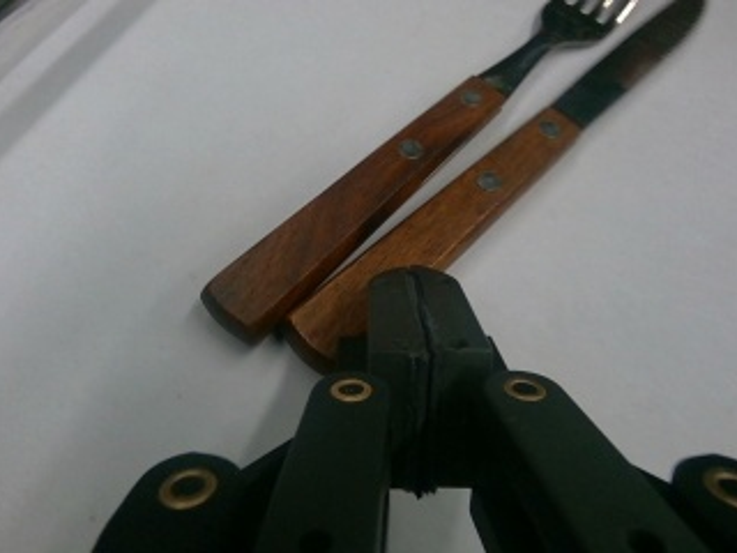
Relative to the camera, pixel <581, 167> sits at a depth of fourteen centimetres.
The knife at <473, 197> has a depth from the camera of twelve centimetres.
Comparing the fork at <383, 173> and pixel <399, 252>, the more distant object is the fork at <383, 173>.
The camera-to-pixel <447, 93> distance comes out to fifteen centimetres.
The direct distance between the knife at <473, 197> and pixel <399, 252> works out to three centimetres.
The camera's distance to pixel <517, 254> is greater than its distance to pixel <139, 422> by three centimetres.
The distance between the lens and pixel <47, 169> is twelve centimetres.
